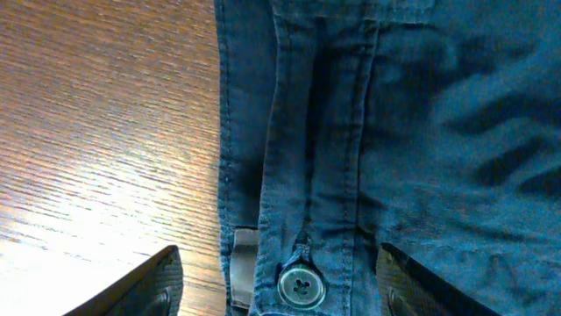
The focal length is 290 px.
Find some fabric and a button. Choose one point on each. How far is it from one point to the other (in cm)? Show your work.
Fabric: pixel (390, 104), depth ~ 9.4 cm
Button: pixel (301, 288), depth ~ 10.9 cm
Offset across the image ~ 7.4 cm
Depth offset = 10.9 - 9.4 = 1.5 cm
Straight-line distance = sqrt(offset across the image**2 + depth offset**2) = sqrt(7.4**2 + 1.5**2) = 7.6 cm
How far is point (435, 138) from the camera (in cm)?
9.6
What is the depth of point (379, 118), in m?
0.095
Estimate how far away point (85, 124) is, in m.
0.108
